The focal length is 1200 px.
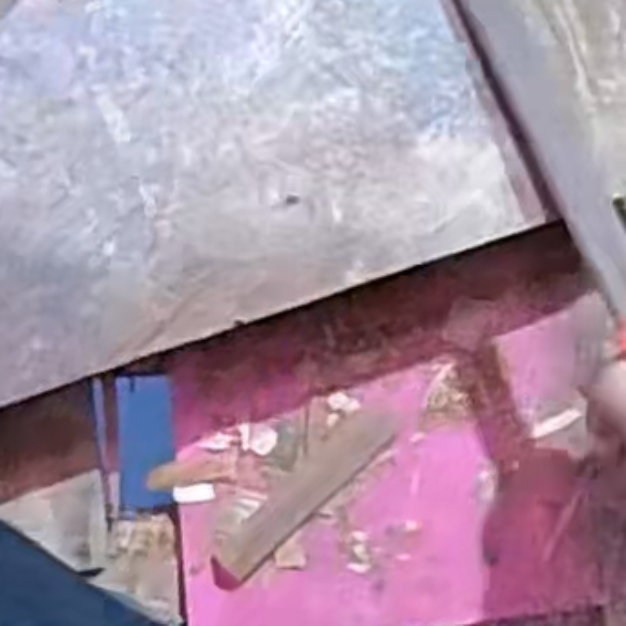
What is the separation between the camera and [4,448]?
0.49 meters

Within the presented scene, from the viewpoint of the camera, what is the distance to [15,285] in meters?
0.42

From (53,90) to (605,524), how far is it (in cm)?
31.1

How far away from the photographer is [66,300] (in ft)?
1.40

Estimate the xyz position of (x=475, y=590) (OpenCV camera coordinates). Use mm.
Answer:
(74, 125, 543)

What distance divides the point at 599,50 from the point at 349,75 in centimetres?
10.1

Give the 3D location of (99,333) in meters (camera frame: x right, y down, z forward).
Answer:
(-0.076, 0.007, 0.429)

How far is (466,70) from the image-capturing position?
0.45 meters

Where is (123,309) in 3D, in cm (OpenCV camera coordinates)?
(-6.8, -0.1, 43.1)

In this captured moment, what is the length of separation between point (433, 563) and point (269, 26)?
25.1cm

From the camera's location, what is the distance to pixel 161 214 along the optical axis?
1.420 feet

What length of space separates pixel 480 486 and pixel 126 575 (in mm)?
162

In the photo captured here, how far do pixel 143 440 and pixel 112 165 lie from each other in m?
0.15

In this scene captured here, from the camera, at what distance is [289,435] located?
53.2cm

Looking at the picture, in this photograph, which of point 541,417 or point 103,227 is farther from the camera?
point 541,417

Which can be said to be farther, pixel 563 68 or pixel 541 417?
pixel 541 417

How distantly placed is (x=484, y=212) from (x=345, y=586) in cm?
18.7

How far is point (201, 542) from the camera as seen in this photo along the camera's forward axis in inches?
20.85

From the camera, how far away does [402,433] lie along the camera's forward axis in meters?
0.54

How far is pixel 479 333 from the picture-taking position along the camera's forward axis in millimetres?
539
